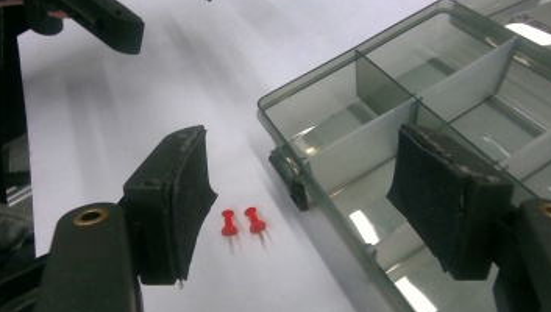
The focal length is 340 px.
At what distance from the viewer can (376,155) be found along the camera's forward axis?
0.181 metres

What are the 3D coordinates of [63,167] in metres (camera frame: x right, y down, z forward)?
(-0.157, 0.009, 0.250)

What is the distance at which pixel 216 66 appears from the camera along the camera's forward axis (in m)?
0.275

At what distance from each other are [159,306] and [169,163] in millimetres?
128

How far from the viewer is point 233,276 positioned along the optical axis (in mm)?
174

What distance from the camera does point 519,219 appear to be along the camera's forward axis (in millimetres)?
67

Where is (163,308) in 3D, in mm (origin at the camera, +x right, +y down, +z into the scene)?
(-58, 78, 174)

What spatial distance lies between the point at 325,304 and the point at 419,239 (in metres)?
0.052

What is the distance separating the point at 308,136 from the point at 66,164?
0.592 feet

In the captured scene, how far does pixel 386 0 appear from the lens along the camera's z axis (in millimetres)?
272

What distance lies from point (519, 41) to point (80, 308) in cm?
20.8

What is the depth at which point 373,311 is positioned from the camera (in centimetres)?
15.0

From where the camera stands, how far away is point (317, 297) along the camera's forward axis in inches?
6.27

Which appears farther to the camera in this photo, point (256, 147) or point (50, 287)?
point (256, 147)

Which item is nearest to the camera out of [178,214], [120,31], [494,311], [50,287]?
[50,287]

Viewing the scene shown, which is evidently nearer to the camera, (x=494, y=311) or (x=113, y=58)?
(x=494, y=311)

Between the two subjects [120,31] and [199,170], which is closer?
[199,170]

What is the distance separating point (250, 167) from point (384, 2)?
178mm

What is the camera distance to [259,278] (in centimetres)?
17.1

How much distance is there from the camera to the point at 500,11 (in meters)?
0.230

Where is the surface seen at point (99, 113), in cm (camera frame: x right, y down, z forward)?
(-14.4, -3.5, 27.6)

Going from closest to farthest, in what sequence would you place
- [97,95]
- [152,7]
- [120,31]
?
[120,31], [97,95], [152,7]

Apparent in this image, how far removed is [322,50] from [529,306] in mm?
222
